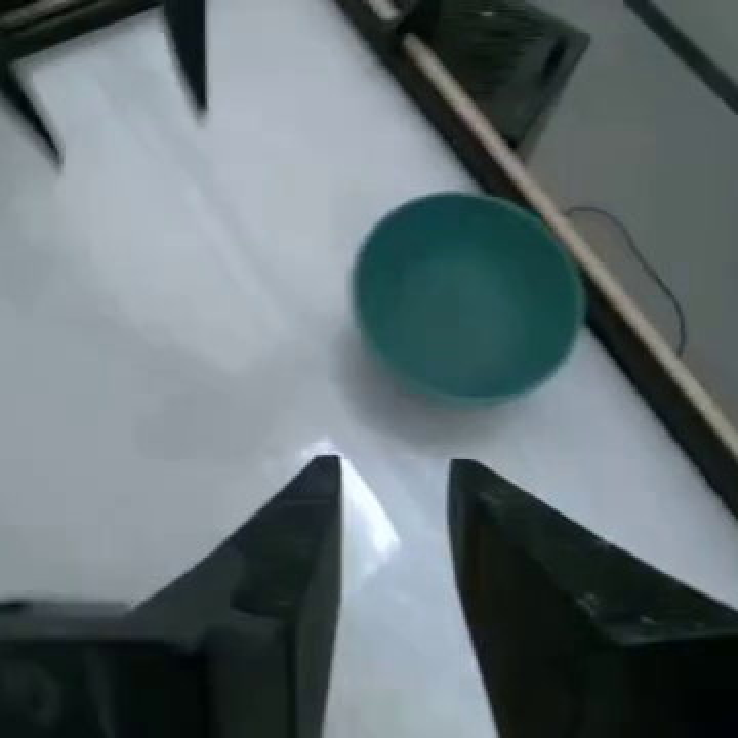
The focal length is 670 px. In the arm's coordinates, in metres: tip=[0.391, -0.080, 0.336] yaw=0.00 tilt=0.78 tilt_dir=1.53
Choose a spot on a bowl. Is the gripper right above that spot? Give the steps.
Bowl: at (468, 292)
Spot straight below the gripper: (329, 619)
Offset right in the picture ≈ 0.101 m
Offset up in the picture ≈ 0.228 m
Picture right, in the arm's axes = (cos(yaw), sin(yaw)) = (cos(0.00), sin(0.00)) = (1.000, 0.000)
Picture up, in the arm's axes = (-sin(yaw), cos(yaw)) = (0.000, 1.000)
Move = offset right * picture right + offset up * picture up = 0.101 * (1.000, 0.000) + 0.228 * (0.000, 1.000) = (0.101, 0.228) m
Goal = tip + move = (0.391, -0.080) + (0.101, 0.228) = (0.492, 0.148) m
Length of the move = sqrt(0.101^2 + 0.228^2) = 0.249 m
Lined up (within 0.02 m)? 0.249 >= 0.02, so no
